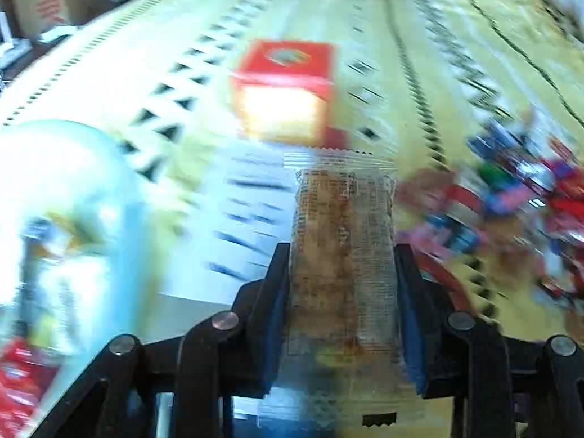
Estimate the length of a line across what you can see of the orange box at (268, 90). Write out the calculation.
Physical span ≈ 7.5 cm
Edges: (233, 88), (332, 95)
Span in pixels = √((332 − 233)² + (95 − 88)²) = 99 px
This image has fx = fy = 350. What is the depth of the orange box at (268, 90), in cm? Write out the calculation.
Distance = focal length × physical span ÷ span in pixels = 350 × 7.5 ÷ 99 = 26.5 cm
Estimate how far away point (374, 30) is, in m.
0.73
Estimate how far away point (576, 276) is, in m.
0.27
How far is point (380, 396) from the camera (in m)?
0.09
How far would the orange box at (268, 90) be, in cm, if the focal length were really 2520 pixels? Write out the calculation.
Distance = focal length × physical span ÷ span in pixels = 2520 × 7.5 ÷ 99 = 190.9 cm
